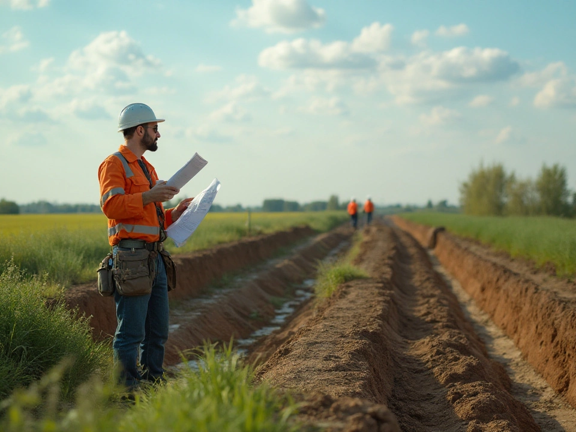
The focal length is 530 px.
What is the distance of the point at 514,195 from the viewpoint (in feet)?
121

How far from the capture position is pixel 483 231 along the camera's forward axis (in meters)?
20.3

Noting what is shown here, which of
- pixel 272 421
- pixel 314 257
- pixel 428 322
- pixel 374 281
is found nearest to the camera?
pixel 272 421

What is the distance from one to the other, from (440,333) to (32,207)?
236ft

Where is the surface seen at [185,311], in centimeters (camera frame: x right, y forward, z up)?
(-170, 888, -158)

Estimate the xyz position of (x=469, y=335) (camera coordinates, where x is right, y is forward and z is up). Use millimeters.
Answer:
(2712, 7727, -1790)

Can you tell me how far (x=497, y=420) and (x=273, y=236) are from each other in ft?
54.5

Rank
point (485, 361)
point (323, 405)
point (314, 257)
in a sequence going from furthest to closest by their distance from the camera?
point (314, 257) > point (485, 361) > point (323, 405)

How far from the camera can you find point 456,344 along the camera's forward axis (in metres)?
6.19

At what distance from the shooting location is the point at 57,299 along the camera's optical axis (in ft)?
19.0

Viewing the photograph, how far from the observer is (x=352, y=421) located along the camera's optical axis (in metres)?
2.45

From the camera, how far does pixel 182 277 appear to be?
996cm

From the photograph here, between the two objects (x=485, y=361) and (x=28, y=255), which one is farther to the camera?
(x=28, y=255)

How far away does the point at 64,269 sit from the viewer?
25.4 feet

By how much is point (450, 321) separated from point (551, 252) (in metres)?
4.98

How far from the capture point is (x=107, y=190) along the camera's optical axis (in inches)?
152

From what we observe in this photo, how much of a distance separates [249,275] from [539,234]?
297 inches

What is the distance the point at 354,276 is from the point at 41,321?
23.0 ft

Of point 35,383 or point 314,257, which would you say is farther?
point 314,257

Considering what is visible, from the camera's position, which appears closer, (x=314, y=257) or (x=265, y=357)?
(x=265, y=357)

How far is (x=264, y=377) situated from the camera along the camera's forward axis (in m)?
4.16

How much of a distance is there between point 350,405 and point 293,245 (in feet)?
66.9

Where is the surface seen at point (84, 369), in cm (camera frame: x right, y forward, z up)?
(-166, 444, -127)
